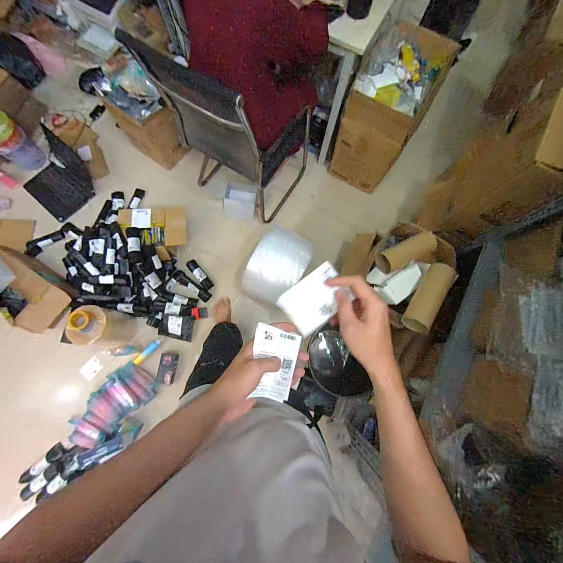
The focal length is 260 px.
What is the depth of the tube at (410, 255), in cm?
102.0
